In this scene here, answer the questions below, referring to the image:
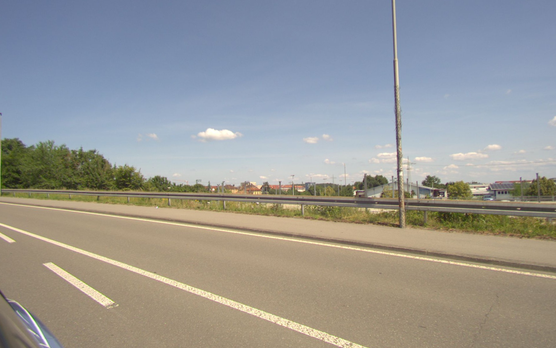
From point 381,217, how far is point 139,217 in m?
9.06

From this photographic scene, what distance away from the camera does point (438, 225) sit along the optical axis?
8.24 metres

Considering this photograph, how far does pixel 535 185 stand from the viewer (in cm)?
7411

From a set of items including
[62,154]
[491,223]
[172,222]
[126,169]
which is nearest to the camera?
[491,223]

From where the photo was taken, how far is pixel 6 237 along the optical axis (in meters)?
8.38

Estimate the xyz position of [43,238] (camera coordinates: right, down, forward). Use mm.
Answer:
(-6198, 1649, 8123)

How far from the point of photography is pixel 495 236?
276 inches

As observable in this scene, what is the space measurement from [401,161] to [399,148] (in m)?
0.35

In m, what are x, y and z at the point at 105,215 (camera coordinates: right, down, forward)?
(-7.59, 1.75, 13.48)

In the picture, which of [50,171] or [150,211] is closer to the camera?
[150,211]

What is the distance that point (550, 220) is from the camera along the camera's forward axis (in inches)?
286

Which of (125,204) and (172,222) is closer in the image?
(172,222)

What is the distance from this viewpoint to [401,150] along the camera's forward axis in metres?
8.20

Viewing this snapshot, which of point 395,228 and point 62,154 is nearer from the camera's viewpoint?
point 395,228

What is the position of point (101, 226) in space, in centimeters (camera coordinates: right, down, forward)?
(-598, 171, 1037)

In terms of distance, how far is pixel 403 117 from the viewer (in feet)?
27.4

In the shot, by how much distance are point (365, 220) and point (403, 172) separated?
6.30ft

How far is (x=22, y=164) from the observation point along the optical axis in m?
31.0

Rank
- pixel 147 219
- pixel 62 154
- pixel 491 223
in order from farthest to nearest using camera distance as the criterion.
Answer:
pixel 62 154 > pixel 147 219 > pixel 491 223

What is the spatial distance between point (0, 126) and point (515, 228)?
4093 centimetres

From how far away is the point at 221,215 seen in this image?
12.1m

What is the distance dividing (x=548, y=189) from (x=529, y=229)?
88299 mm

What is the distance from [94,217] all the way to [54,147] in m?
27.4
